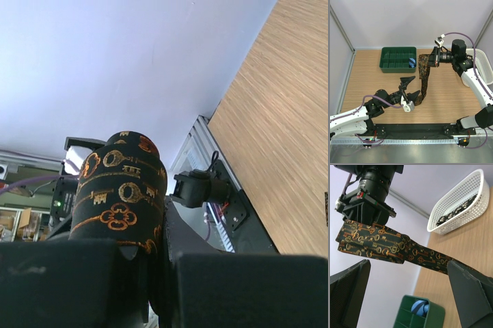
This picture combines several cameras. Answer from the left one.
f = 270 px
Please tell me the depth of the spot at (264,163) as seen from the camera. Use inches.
Approximately 23.1 in.
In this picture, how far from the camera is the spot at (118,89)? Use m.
Approximately 0.786 m.
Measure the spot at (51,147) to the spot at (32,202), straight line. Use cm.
Approximately 366.9 cm.
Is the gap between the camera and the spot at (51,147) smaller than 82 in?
Yes.
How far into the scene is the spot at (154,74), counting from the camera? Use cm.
Approximately 77.5 cm.
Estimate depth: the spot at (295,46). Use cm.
Approximately 56.1 cm.
